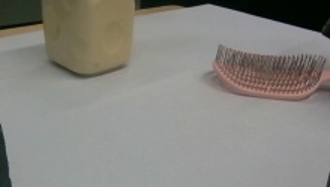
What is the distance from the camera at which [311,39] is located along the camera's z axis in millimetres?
596

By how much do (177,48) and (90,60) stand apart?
6.70 inches

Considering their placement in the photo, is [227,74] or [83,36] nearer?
[83,36]

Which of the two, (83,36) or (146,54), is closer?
(83,36)

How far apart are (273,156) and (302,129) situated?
0.063 meters

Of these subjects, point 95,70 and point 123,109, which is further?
point 95,70

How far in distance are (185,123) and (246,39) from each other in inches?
12.18

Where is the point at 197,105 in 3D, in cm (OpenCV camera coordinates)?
(3.2, 1.3, 33.1)

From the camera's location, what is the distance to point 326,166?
26.1 cm

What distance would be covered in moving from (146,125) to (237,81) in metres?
0.133

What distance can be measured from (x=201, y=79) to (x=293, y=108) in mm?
103

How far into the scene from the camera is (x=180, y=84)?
1.220 feet

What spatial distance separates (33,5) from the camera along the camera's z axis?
1.817 m

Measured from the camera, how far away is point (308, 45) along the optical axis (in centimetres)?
56.4

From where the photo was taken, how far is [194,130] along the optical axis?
0.286 meters

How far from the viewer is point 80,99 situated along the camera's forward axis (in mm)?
314

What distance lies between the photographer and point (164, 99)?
335 mm

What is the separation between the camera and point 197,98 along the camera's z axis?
0.345 metres

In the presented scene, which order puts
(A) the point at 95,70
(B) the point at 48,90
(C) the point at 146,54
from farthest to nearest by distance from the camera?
1. (C) the point at 146,54
2. (A) the point at 95,70
3. (B) the point at 48,90

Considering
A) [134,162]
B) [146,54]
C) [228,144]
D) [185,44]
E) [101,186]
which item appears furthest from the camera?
[185,44]

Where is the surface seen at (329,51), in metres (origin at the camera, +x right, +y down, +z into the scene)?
(0.255, -0.064, 0.541)

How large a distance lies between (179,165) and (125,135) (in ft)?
0.178

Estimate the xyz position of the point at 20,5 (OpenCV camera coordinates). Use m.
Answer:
(-0.789, -0.481, 1.759)
